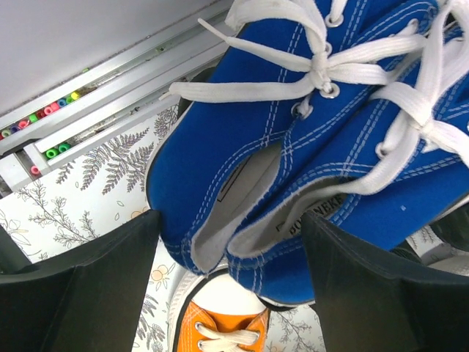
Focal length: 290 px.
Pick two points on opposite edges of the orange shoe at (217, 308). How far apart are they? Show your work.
Physical size: about 8.3 cm
Endpoints: (170, 308), (266, 308)
Size in the image = 266 - 170 = 96 px
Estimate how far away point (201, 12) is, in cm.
26.4
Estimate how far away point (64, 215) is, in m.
0.24
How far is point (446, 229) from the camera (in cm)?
26.0
